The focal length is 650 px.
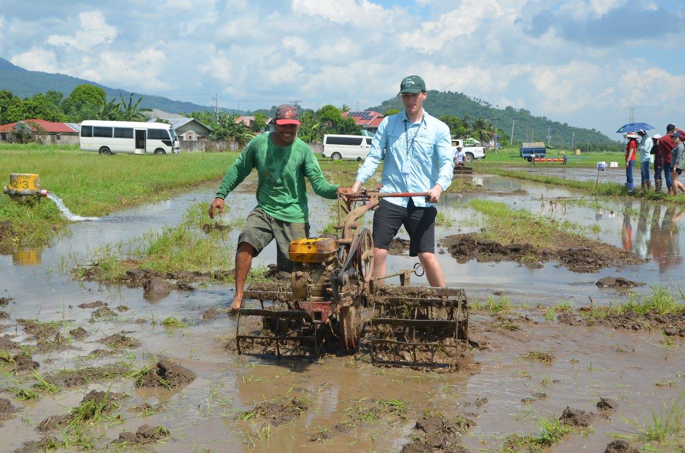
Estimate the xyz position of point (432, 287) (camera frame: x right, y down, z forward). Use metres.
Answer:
(0.67, 0.46, 4.86)

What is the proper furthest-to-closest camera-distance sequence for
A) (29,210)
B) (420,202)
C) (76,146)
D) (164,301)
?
(76,146) > (29,210) > (164,301) > (420,202)

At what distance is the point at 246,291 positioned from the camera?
505cm

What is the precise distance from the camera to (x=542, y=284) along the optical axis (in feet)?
23.8

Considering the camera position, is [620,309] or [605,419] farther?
[620,309]

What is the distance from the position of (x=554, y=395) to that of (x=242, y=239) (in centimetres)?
277

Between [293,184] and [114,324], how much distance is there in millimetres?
1905

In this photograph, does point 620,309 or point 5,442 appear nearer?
point 5,442

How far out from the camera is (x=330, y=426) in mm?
3551

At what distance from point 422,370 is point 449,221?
8.08 meters

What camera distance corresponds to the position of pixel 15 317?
220 inches

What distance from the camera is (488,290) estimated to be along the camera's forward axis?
6.90 m

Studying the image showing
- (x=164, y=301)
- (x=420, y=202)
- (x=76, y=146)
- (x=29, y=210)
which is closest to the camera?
(x=420, y=202)

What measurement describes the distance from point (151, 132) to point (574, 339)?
40445mm

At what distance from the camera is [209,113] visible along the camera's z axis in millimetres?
79688

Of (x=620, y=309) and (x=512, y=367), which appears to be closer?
(x=512, y=367)

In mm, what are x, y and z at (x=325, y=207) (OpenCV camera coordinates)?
(-405, -440, 15422)

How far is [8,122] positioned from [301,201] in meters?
78.1

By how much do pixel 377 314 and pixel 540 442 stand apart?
1.95 m

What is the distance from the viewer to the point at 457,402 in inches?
153

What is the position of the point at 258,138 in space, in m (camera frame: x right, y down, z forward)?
(-0.72, -0.75, 5.53)

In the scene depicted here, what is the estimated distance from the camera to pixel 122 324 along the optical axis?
5.46 metres

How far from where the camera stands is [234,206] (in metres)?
15.3
